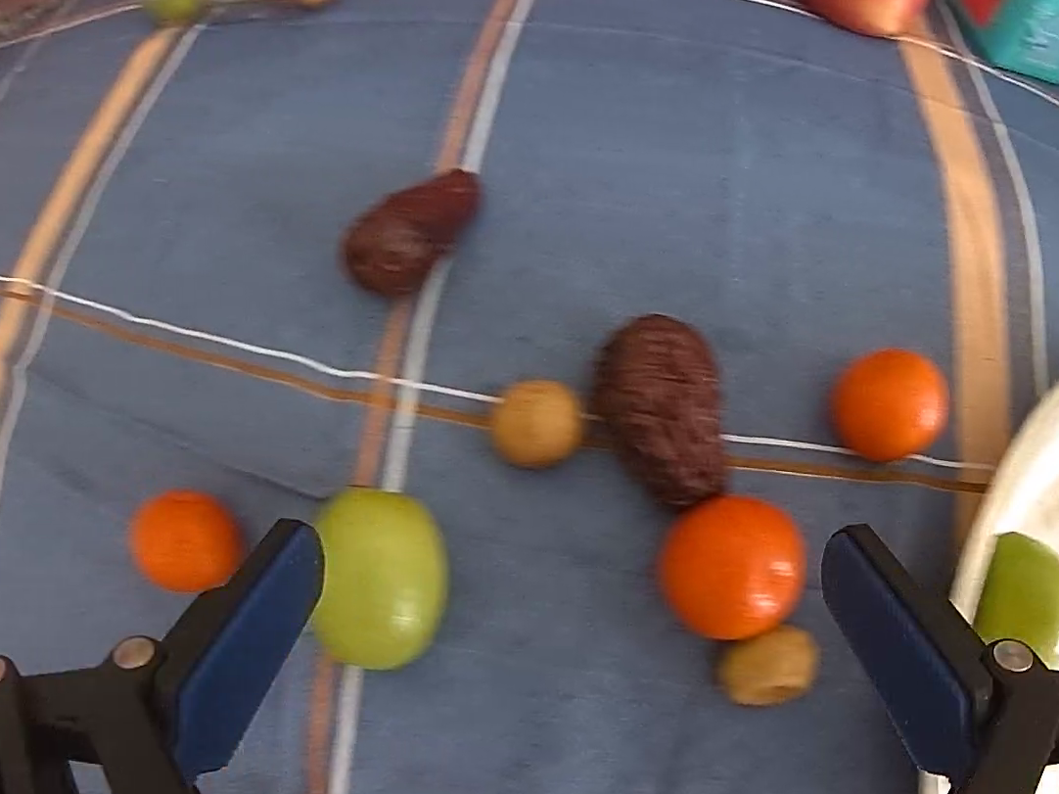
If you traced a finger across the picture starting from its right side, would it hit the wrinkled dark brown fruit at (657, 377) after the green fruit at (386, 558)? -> no
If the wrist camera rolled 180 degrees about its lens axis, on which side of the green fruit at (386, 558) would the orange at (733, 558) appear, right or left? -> left
